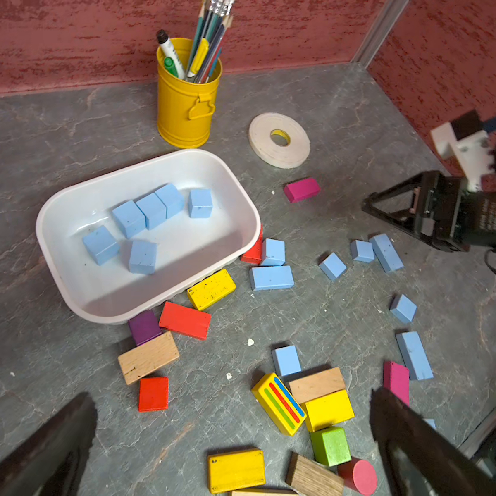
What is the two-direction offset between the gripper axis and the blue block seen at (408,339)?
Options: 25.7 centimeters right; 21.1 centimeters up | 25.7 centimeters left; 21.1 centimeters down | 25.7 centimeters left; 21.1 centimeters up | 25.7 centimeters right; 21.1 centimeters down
25.7 centimeters right; 21.1 centimeters down
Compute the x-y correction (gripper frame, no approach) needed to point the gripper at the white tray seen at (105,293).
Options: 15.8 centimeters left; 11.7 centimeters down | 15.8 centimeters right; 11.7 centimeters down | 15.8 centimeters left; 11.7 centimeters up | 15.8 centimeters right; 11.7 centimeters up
15.8 centimeters left; 11.7 centimeters down
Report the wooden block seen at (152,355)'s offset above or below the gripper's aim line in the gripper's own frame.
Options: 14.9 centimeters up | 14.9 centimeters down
14.9 centimeters down
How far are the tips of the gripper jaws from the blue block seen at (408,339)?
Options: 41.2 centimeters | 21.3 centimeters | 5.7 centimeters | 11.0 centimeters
41.2 centimeters
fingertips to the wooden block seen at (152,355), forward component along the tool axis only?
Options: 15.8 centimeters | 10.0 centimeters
15.8 centimeters
